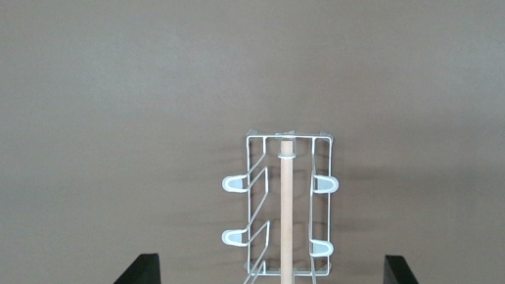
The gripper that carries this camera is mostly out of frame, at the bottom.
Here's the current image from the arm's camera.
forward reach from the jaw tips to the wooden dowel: 0.269 meters
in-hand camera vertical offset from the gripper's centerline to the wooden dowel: down by 0.132 meters
